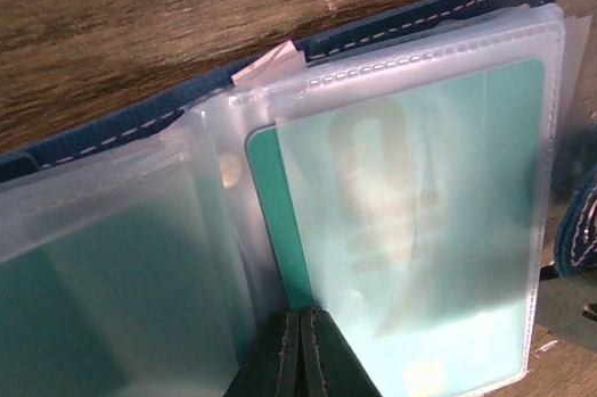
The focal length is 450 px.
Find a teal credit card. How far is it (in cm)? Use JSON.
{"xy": [402, 204], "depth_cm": 8.4}
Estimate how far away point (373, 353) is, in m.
0.101
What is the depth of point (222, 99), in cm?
6.7
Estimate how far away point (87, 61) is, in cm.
6.2
